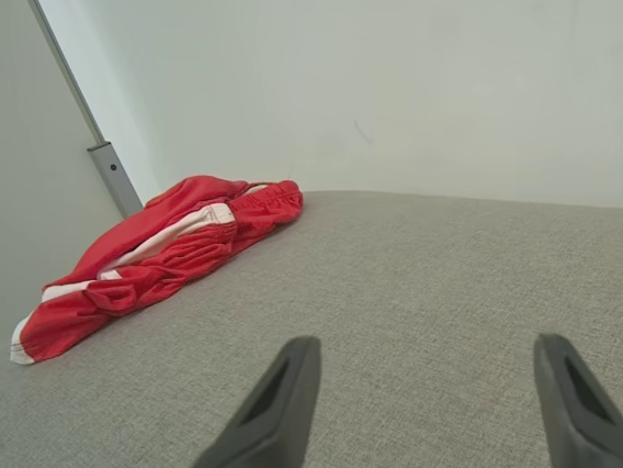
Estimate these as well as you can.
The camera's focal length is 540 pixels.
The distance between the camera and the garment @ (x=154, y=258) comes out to 17.7 inches.
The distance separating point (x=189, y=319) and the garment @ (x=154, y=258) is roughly 3.3 inches.
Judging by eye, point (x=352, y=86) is 28.0 inches from the camera.
